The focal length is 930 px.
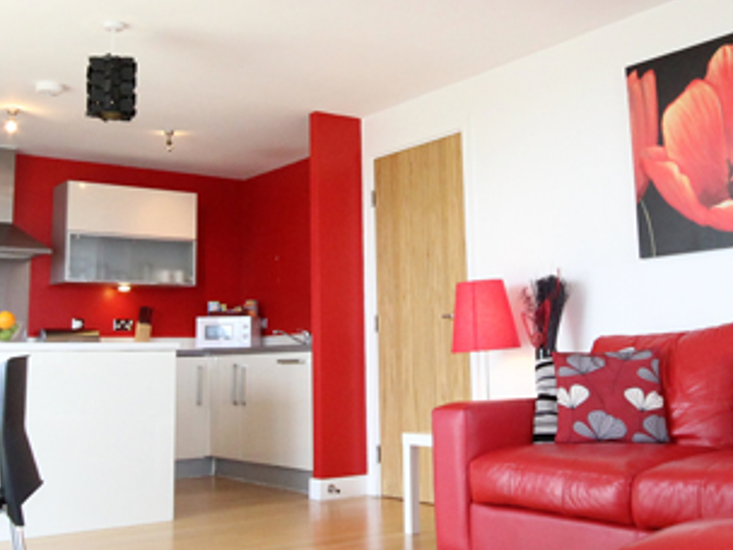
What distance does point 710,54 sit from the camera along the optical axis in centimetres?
421

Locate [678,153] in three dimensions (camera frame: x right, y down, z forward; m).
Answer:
(1.44, -0.57, 4.30)

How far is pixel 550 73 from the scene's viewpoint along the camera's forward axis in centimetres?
502

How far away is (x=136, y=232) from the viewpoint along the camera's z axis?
24.5 ft

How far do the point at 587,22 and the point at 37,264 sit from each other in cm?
474

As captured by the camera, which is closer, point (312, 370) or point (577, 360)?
point (577, 360)

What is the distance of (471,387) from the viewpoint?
5315 millimetres

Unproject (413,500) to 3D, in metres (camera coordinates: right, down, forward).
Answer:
(0.23, 1.09, 4.55)

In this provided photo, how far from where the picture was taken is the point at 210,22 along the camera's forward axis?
4641 mm

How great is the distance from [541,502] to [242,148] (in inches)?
185

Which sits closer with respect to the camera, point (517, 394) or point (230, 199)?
point (517, 394)

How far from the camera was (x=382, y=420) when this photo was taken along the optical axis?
5.95 m

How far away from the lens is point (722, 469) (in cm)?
286

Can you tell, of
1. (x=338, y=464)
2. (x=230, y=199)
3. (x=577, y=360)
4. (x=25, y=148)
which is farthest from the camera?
(x=230, y=199)

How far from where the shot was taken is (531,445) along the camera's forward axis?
3.88 meters

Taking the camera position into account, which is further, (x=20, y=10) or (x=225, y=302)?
(x=225, y=302)

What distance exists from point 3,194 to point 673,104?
5.06m

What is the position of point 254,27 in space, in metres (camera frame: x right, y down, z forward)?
(-0.58, -1.27, 4.72)

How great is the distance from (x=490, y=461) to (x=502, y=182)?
6.74 feet

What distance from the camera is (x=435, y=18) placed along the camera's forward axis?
460 cm

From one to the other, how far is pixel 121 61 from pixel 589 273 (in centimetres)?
258

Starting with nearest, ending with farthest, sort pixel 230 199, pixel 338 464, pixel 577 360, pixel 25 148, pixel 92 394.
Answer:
1. pixel 577 360
2. pixel 92 394
3. pixel 338 464
4. pixel 25 148
5. pixel 230 199

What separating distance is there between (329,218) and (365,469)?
163cm
